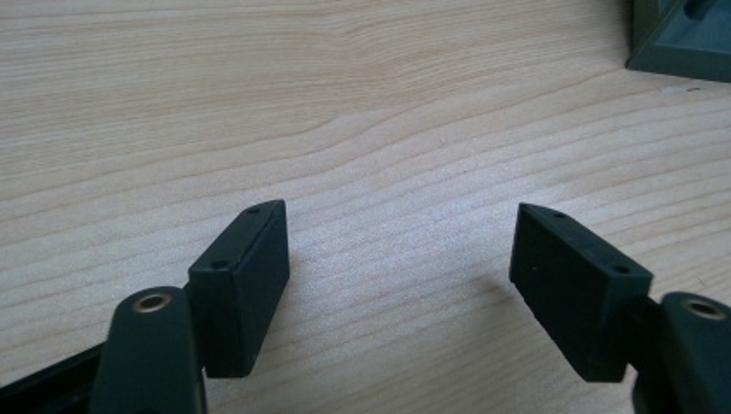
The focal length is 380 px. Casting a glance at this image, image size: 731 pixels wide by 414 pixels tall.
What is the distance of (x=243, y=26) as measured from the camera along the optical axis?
0.163 metres

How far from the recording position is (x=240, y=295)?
6.6cm

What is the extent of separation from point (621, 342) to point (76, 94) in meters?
0.182

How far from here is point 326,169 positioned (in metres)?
0.129

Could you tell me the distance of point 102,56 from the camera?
0.489 ft

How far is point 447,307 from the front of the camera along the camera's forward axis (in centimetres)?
10.8

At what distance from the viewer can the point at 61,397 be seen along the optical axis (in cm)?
5.7

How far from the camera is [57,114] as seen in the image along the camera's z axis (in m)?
0.133

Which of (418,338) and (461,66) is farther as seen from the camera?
(461,66)

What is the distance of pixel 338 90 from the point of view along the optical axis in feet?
0.485

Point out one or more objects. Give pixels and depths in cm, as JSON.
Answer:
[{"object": "basket", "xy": [681, 43], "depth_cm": 15.4}]

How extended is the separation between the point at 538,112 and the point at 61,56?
0.628 ft

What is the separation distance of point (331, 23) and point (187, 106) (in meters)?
0.074

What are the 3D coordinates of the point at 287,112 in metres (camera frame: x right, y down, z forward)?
(-0.030, -0.035, 0.140)

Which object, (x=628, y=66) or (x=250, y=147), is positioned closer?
(x=250, y=147)

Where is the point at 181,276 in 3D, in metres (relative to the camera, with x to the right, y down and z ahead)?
(-0.053, 0.020, 0.107)

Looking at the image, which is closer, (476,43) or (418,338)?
(418,338)

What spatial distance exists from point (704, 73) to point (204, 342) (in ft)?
0.711
